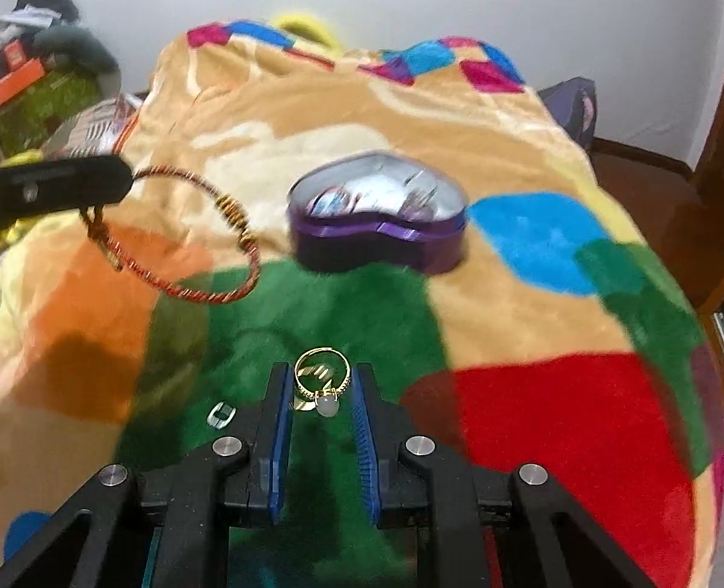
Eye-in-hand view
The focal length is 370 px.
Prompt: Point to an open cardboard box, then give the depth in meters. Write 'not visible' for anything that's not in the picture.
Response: not visible

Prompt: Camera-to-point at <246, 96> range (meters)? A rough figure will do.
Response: 0.35

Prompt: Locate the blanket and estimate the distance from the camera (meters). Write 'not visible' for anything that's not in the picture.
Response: <568, 427>, 0.13 m

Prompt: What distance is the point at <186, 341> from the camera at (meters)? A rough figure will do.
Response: 0.17

